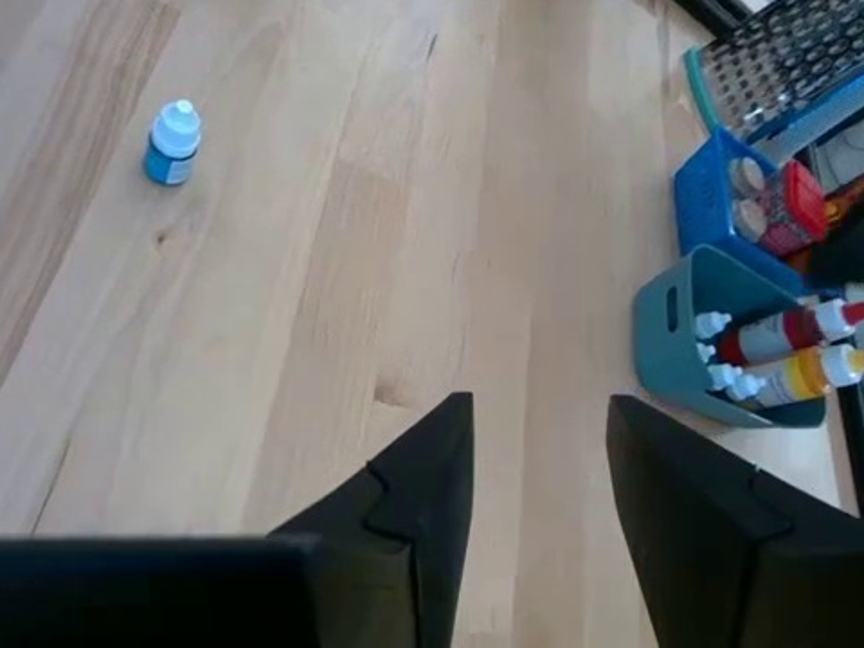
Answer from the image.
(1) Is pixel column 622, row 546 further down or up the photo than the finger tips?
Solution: In the photo, pixel column 622, row 546 appears further down.
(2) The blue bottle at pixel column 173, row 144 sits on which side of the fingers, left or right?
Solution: The answer is left.
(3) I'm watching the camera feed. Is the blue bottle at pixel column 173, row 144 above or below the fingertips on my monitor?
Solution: The blue bottle at pixel column 173, row 144 appears above the fingertips in the camera image.
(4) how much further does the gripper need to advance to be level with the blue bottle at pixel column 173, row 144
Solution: 0.156 m more.
